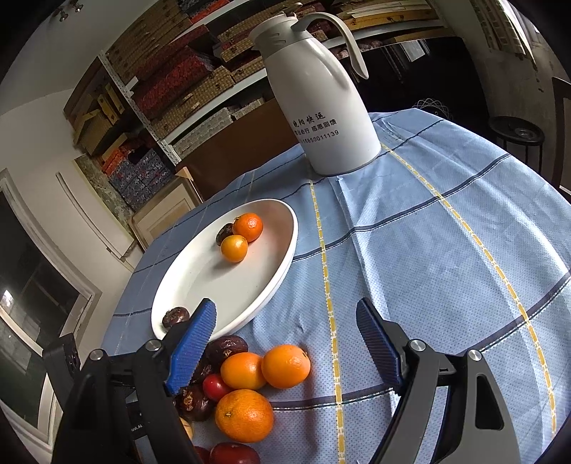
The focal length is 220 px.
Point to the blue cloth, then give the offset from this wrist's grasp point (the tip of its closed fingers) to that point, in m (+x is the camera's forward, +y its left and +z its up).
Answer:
[428,268], offset (0.033, -0.121, 0.015)

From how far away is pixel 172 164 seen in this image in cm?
115.6

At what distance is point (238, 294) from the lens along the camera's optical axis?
0.848 ft

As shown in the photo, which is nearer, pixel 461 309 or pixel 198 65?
pixel 461 309

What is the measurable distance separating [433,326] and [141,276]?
0.655m

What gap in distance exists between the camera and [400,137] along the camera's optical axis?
33.4cm

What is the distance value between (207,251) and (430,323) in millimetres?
352

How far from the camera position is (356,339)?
0.157 meters

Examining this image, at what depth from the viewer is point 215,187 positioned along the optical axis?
47.73 inches

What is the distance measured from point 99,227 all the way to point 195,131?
921 millimetres

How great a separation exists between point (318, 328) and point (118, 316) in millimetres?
548

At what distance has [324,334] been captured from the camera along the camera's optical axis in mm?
175

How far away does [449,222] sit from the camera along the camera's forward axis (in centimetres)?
17.6

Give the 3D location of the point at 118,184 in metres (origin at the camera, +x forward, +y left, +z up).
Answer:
(1.242, 1.261, 0.436)

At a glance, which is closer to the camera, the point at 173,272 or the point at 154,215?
the point at 173,272

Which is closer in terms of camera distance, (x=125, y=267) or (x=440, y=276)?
(x=440, y=276)

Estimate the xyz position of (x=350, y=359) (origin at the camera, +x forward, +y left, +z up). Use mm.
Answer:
(147, -49, -89)

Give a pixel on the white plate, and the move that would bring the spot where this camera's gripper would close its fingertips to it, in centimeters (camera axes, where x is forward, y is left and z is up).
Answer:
(228,285), offset (15.0, 7.8, -2.0)

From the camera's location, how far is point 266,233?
1.037 ft
